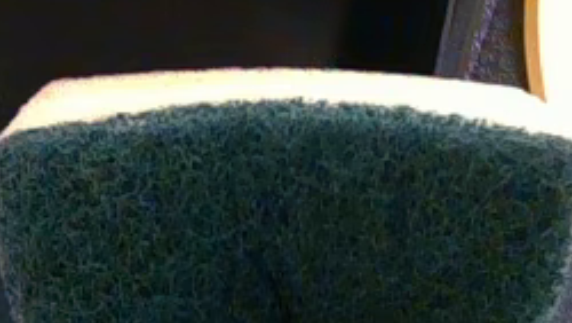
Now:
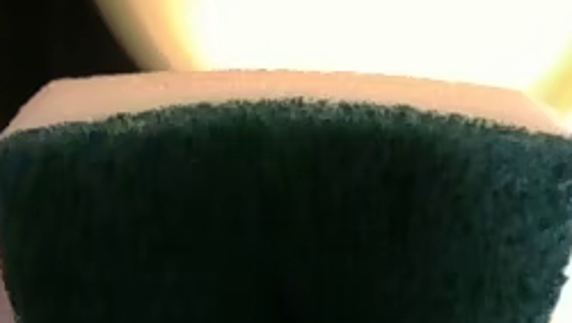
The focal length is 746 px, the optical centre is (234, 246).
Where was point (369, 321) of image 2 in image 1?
on the gripper
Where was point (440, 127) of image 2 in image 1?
on the gripper
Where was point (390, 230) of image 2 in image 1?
on the gripper
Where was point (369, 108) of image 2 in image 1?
on the gripper
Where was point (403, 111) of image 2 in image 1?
on the gripper
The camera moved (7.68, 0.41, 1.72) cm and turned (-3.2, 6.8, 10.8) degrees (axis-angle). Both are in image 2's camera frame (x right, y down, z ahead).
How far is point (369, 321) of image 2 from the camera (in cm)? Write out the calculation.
Same point in image 1: it moves with the camera, so can't triangulate
Depth ≈ 7.5 cm
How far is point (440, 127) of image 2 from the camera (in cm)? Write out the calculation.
Same point in image 1: it moves with the camera, so can't triangulate
Depth ≈ 6.9 cm
